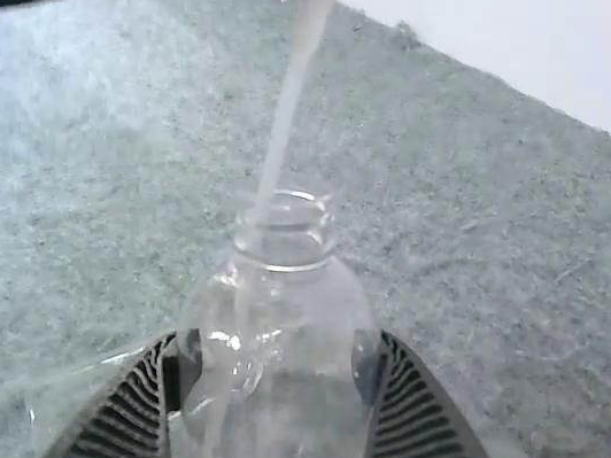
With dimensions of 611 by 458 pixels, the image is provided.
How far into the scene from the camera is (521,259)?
299mm

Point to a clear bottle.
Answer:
(269, 397)

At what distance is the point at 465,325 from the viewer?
0.268 meters

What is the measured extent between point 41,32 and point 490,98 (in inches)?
14.50

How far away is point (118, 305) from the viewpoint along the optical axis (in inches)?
10.33

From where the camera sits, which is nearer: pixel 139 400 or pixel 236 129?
pixel 139 400

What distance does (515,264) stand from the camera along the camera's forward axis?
0.297 m

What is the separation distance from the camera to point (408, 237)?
1.001 ft

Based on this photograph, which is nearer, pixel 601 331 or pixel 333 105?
pixel 601 331

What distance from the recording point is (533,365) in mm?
255

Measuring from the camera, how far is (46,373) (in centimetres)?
23.8

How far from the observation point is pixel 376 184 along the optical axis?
13.15 inches

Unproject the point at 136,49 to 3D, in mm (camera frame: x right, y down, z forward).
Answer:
(-137, -144, 420)

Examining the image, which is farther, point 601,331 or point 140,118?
point 140,118

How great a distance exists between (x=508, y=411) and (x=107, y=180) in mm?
257

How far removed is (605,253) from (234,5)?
0.374m

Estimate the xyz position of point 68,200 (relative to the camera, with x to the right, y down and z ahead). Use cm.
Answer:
(-14.1, -1.7, 30.8)

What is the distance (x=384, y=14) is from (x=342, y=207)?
0.283 meters
